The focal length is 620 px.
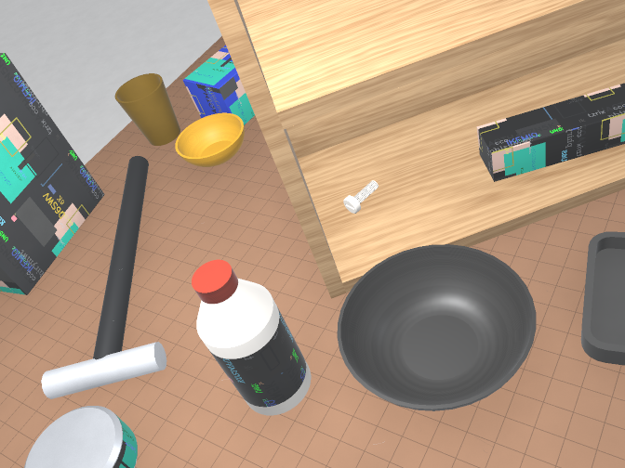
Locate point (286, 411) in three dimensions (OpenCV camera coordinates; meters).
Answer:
(-0.021, 0.149, 0.520)

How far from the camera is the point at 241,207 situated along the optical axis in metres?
0.72

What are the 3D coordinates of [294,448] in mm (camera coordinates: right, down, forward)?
(-14, 171, 495)

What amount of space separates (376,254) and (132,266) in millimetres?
271

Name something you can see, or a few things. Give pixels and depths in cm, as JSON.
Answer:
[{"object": "bowl", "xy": [211, 139], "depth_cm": 82.1}, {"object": "bolt", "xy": [360, 197], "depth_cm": 63.5}, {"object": "cup", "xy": [150, 108], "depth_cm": 81.0}]

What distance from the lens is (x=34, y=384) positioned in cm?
61.9

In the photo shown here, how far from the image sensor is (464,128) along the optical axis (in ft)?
2.25

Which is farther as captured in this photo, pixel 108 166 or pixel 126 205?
pixel 108 166

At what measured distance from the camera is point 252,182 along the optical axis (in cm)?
74.7

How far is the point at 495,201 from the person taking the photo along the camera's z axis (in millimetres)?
596

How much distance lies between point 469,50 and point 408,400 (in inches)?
10.46

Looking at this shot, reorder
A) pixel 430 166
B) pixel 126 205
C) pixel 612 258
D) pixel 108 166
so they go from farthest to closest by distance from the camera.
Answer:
1. pixel 108 166
2. pixel 126 205
3. pixel 430 166
4. pixel 612 258

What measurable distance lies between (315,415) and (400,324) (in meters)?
0.11

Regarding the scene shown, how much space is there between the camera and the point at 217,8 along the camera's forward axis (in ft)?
1.27

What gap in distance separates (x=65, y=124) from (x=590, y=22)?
7.652 feet

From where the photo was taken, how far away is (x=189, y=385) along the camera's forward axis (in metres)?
0.57

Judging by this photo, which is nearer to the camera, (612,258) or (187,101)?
(612,258)

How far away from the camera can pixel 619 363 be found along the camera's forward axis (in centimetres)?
46.4
